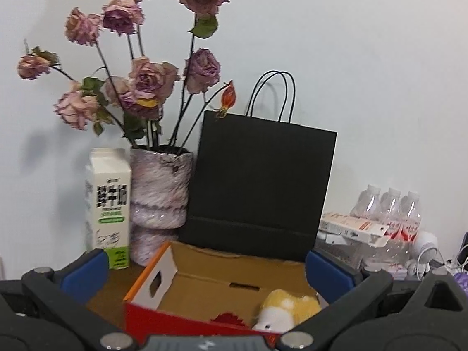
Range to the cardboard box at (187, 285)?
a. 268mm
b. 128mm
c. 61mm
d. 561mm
d.

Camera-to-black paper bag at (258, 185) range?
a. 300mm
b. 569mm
b.

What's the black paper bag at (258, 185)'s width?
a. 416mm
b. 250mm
b.

